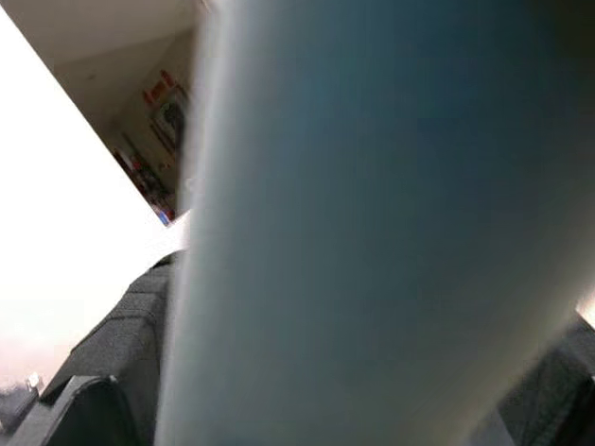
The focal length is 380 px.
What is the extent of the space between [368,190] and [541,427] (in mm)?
53

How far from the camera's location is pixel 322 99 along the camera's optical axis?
0.047 m

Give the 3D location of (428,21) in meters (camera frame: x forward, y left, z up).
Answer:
(0.043, -0.015, 0.023)

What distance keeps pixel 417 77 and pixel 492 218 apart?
0.064 ft

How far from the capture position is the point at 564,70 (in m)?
0.041

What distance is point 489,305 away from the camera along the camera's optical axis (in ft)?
0.172

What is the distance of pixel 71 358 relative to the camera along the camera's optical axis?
2.53 inches

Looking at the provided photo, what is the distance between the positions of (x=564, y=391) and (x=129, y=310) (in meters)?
0.074

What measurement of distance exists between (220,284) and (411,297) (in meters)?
0.027

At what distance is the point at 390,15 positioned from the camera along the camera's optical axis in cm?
4.4

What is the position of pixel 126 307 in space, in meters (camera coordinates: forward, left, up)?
(0.073, 0.033, -0.016)

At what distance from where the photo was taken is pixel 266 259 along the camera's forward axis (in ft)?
0.174

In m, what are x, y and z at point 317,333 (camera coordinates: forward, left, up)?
(0.055, -0.003, -0.016)

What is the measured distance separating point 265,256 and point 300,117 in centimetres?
1.9

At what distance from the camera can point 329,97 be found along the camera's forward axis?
0.046 metres

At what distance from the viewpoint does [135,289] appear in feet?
0.258

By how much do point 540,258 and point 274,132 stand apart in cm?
3.8

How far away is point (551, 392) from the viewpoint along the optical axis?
0.061m
